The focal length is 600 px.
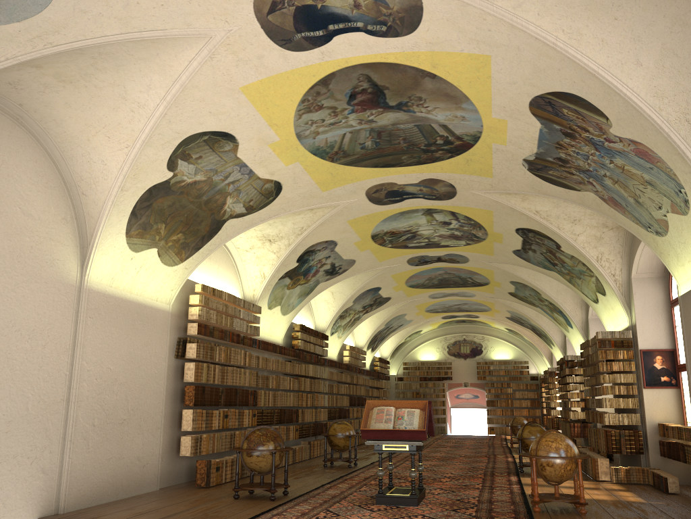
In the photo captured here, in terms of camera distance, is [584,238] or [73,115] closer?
[73,115]

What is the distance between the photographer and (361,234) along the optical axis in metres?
19.2

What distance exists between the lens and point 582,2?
779cm

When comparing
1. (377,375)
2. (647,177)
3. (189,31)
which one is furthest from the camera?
(377,375)

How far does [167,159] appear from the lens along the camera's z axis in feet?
37.0

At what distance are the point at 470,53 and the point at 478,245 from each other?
39.5ft

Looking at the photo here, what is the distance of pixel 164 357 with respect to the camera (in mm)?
13932

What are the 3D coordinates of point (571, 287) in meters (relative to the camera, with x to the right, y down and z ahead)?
(7.60, 0.54, 20.14)

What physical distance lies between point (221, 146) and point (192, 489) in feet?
25.0

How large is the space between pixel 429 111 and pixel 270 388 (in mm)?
10889

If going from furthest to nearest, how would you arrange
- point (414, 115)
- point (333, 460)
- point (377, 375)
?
1. point (377, 375)
2. point (333, 460)
3. point (414, 115)

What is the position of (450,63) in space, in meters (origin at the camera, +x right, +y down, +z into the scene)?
(1.73, -3.41, 9.84)

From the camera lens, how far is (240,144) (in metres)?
12.0

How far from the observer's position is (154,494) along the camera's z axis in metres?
12.8

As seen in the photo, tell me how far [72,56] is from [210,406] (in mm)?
10207

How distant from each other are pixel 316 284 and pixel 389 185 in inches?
272

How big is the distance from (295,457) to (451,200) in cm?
973

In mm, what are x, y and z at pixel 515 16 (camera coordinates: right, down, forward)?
(2343, -3500, 8226)

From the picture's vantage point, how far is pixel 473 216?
1772 cm

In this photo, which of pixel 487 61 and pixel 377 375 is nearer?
pixel 487 61

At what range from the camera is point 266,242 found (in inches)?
698

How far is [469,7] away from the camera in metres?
8.33
